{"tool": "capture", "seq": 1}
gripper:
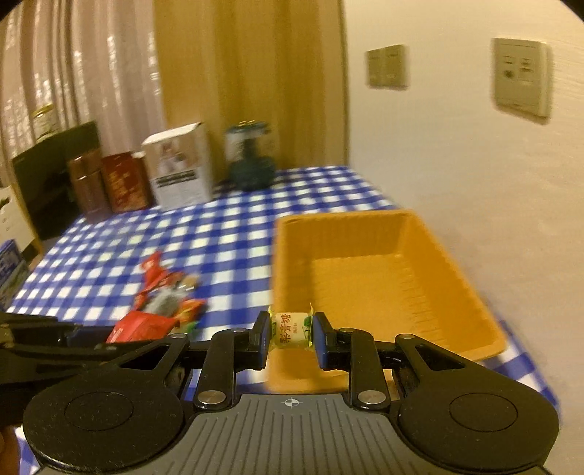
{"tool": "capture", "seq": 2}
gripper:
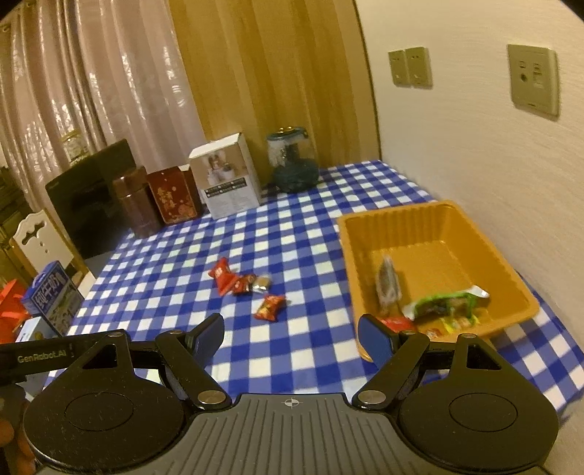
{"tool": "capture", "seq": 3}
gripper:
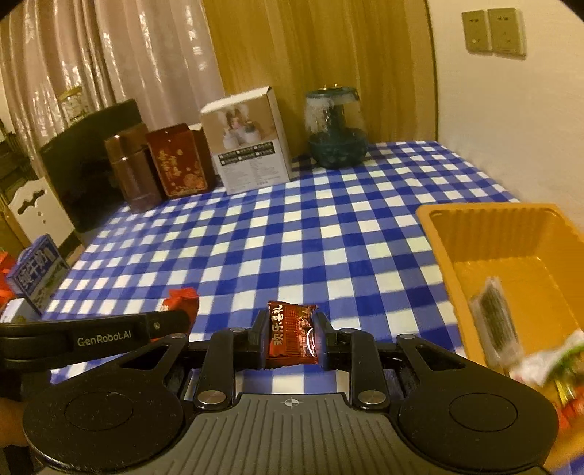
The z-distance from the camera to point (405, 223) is 14.1 inches.
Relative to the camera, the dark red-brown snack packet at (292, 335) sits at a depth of 5.1 inches.
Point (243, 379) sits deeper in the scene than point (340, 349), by 5.2 inches.
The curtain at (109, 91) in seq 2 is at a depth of 46.4 inches.
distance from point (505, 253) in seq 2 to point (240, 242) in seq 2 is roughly 20.3 inches
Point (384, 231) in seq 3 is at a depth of 13.8 inches.
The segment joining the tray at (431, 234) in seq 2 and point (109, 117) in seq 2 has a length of 70.6 inches.
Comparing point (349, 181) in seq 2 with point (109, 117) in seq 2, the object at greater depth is point (109, 117) in seq 2.
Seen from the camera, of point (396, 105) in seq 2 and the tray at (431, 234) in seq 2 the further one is point (396, 105) in seq 2.
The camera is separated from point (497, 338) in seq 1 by 7.1 inches.
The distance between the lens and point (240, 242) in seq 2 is 22.7 inches.
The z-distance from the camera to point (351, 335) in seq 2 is 12.9 inches.
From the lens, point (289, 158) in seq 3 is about 22.0 inches away.
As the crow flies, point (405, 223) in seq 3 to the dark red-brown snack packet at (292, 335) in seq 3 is 11.4 inches.
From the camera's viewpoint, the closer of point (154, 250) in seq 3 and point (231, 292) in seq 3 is point (231, 292) in seq 3.
